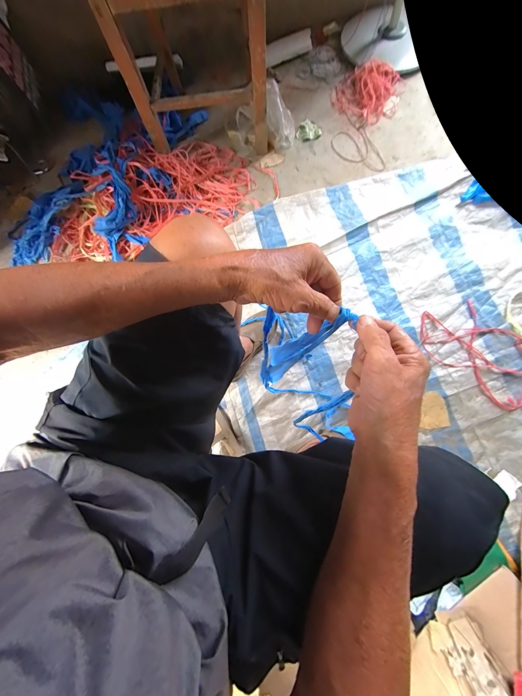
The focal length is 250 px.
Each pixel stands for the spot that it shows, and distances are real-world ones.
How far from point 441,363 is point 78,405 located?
0.953 m

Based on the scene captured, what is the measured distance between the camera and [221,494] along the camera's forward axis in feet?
1.068

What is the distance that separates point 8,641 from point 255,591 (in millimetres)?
213

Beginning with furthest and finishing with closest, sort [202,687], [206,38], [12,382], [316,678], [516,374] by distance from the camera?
[206,38], [12,382], [516,374], [202,687], [316,678]

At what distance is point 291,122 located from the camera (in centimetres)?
103.5

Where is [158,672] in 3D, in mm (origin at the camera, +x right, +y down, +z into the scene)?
(-77, 244, 185)

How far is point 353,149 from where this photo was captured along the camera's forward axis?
1.037 metres

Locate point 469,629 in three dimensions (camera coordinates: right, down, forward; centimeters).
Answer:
(49.5, 66.8, 58.4)

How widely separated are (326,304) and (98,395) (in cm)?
30.0

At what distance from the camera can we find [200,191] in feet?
3.282

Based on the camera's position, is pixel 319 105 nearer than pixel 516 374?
No

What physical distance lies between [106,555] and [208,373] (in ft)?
0.715

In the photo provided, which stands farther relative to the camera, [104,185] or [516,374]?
[104,185]

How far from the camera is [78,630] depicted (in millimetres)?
187

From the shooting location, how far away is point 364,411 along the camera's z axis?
0.240m

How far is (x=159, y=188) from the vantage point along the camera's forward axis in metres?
0.981

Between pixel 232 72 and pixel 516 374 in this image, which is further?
pixel 232 72

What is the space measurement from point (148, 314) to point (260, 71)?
97.5 cm

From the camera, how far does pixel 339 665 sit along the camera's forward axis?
0.622ft

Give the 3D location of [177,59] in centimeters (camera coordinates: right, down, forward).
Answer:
(-38.5, -133.1, 113.5)

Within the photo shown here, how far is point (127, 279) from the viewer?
21.3 cm

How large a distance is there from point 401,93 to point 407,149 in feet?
1.028

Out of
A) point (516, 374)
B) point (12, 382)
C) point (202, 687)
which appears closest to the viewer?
point (202, 687)
